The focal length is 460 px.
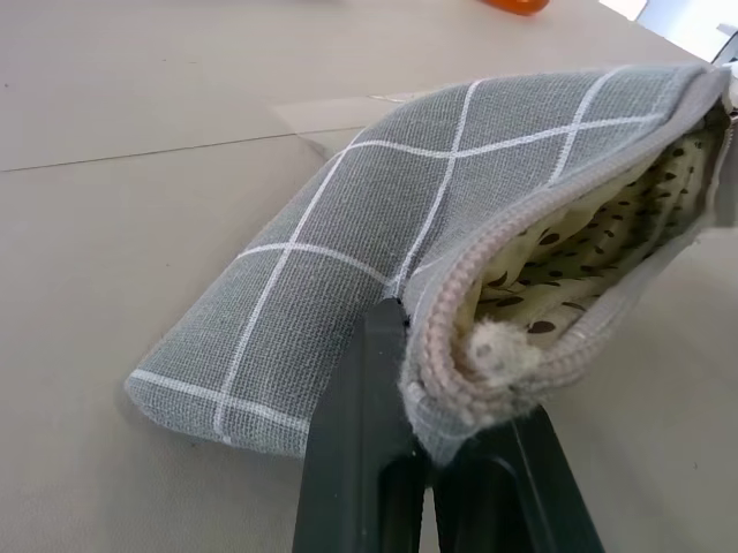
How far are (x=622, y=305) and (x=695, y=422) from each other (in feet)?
0.36

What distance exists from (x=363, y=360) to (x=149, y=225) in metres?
0.12

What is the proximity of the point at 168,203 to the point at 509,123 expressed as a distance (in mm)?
117

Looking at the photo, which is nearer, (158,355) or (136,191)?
(158,355)

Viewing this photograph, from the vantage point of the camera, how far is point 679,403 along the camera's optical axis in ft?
0.51

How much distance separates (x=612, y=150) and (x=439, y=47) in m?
0.30

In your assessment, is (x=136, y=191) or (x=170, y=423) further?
(x=136, y=191)

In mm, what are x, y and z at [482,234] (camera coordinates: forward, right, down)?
(69, 17, -7)

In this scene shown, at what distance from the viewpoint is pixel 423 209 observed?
0.12m

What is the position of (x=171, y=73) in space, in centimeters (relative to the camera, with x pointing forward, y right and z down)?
(22.5, -9.8, -10.3)

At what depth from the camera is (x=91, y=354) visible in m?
0.12

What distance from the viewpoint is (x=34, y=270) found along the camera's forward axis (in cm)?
12.9

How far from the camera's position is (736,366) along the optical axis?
177 mm

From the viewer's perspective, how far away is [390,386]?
64 mm

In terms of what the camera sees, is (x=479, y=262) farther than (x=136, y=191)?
No

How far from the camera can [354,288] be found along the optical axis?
10.3cm

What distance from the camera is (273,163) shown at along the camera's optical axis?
195 mm

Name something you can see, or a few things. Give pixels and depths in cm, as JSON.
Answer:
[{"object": "grey plaid pouch", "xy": [381, 242], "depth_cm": 11.1}]
